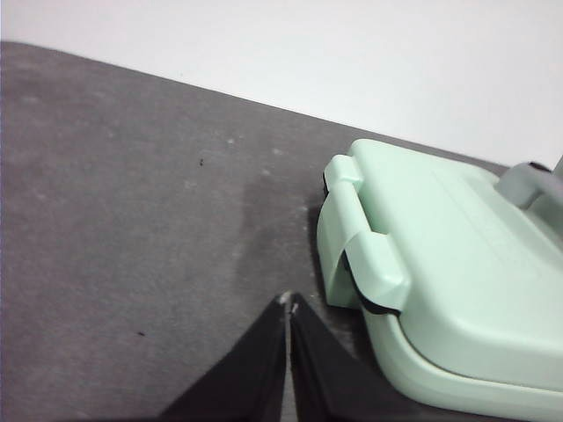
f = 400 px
Question: Estimate the distance between the camera and point (x=142, y=106).
(A) 375 millimetres
(B) 533 millimetres
(C) 264 millimetres
Answer: (B)

Question: What depth does the camera see point (x=319, y=286) at?
(A) 328 millimetres
(B) 183 millimetres
(C) 102 millimetres
Answer: (A)

Question: How far does point (x=147, y=295) lie from the point of view of this shot?
(A) 270 millimetres
(B) 124 millimetres
Answer: (A)

